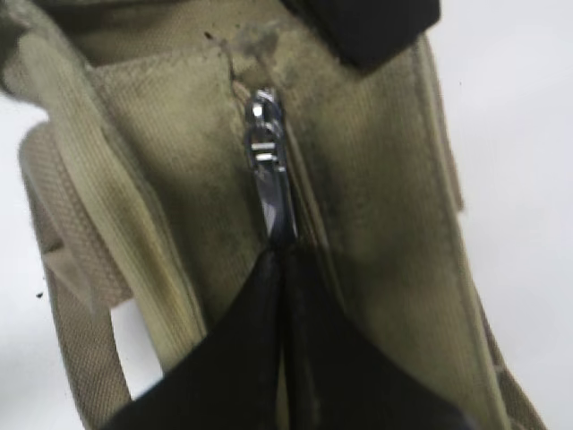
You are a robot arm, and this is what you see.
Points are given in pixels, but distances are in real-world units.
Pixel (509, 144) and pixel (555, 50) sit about 74 mm from each other.
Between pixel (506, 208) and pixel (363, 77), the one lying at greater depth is pixel (506, 208).
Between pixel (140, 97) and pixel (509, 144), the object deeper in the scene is pixel (509, 144).
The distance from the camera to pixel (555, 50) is 294 mm.
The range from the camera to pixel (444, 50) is 288 mm.
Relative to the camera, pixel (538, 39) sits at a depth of 293 mm.
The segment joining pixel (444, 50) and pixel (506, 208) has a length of 109 mm.
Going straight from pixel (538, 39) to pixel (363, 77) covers 244 mm.
